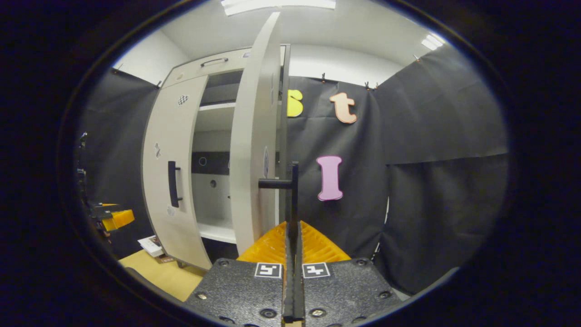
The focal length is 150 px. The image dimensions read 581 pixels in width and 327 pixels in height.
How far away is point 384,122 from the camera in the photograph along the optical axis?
851 mm

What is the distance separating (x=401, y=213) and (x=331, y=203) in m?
0.508

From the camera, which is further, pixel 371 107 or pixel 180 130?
pixel 371 107

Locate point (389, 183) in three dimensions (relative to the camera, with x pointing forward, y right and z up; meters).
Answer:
(0.847, 0.687, -0.128)

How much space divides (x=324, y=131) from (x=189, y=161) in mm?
790

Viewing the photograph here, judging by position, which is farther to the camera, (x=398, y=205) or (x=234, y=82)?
(x=398, y=205)

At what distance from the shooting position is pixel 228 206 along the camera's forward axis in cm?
66.4

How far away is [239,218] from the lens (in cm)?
9.4

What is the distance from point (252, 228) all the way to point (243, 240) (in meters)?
0.014

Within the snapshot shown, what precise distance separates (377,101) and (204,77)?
1135mm

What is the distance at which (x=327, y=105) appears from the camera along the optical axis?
0.907 meters

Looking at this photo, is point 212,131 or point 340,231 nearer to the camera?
point 212,131

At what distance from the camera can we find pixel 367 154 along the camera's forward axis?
2.901 ft

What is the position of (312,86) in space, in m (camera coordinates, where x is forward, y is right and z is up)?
(0.911, 0.160, 0.668)

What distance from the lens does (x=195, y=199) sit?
64.8 cm

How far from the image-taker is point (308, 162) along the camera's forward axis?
0.898 meters

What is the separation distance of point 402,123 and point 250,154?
0.987 metres

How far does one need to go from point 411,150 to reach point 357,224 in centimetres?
66.1

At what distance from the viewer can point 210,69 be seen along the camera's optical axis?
336mm

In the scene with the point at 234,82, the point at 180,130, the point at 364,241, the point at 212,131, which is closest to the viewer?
the point at 180,130

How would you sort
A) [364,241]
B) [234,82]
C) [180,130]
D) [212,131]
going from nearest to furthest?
[180,130] → [234,82] → [212,131] → [364,241]

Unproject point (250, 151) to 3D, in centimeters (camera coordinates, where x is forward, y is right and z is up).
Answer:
(9.5, -2.8, 1.2)

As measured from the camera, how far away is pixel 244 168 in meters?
0.094
